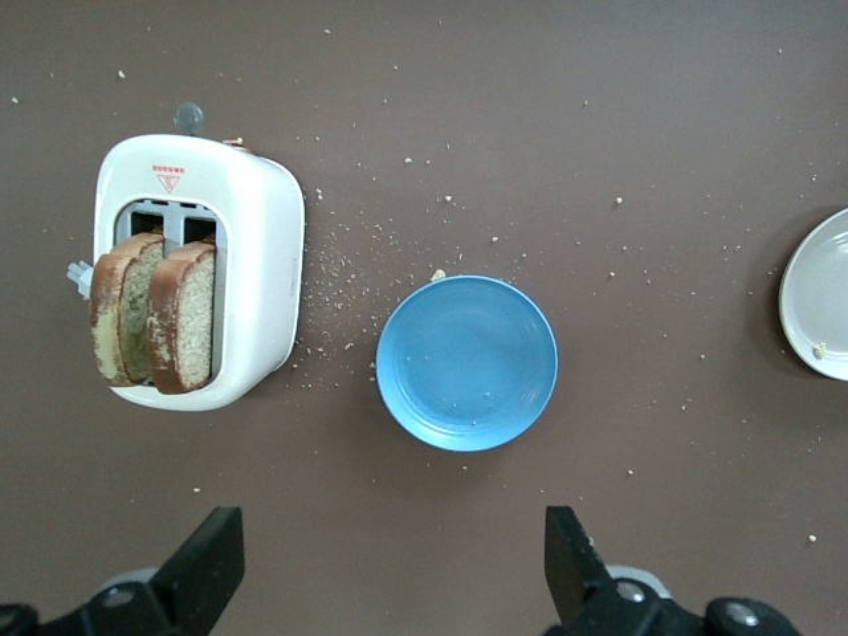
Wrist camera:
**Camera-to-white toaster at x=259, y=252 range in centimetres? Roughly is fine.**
41 centimeters.

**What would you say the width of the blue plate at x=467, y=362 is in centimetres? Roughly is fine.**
20 centimeters.

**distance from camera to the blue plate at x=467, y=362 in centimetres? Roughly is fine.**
57 centimeters.

